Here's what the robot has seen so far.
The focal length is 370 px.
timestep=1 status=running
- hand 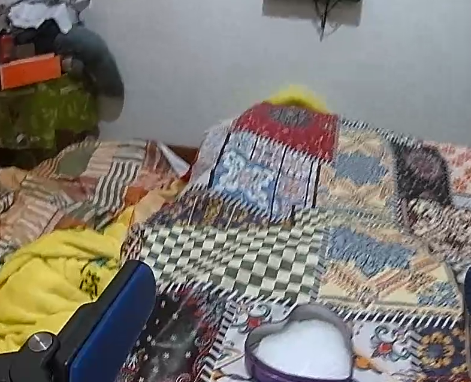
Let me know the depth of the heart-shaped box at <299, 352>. The camera is 312 millimeters from the heart-shaped box at <299, 352>.
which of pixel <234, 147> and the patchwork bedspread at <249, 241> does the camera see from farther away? My answer is pixel <234, 147>.
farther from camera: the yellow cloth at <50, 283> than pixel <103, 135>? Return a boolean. False
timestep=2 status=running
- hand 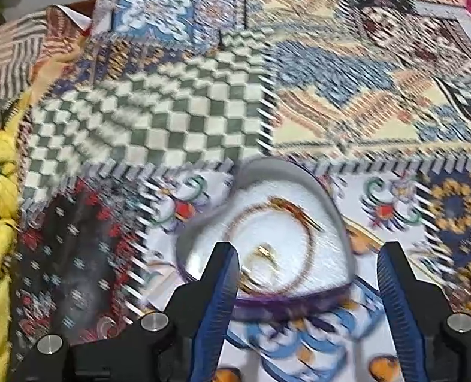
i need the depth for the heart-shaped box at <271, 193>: The depth is 229 millimeters.
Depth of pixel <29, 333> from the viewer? Maybe 273 millimeters.
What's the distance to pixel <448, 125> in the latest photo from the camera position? The depth is 260 millimeters.
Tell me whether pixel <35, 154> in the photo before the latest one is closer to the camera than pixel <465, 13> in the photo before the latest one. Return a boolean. False
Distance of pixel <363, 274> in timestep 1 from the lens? I'd say 411 millimeters.
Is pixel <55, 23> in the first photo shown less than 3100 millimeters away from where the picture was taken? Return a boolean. True
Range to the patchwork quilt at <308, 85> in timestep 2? About 293 millimeters.
